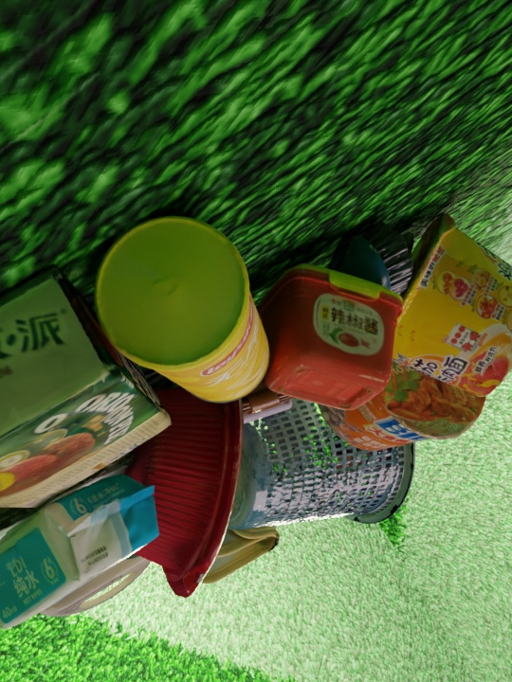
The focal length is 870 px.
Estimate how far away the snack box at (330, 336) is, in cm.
61.4
